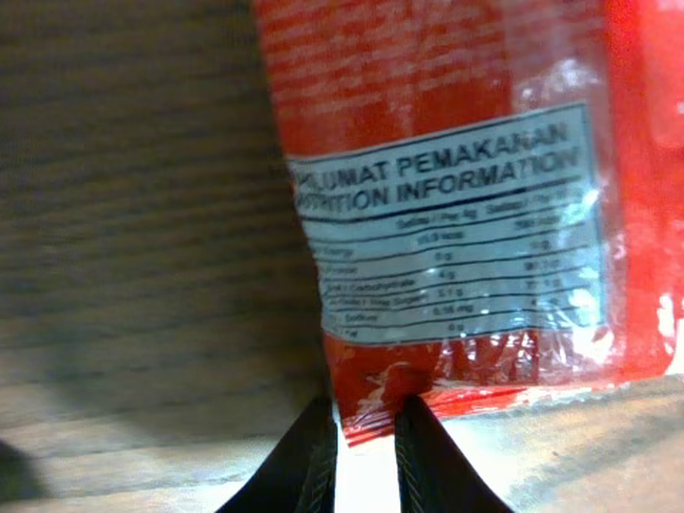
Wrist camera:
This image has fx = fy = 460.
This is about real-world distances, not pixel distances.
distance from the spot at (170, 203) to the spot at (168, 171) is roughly 0.005 m
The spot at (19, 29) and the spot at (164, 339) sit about 0.055 m from each other.
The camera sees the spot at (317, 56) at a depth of 0.068 m.
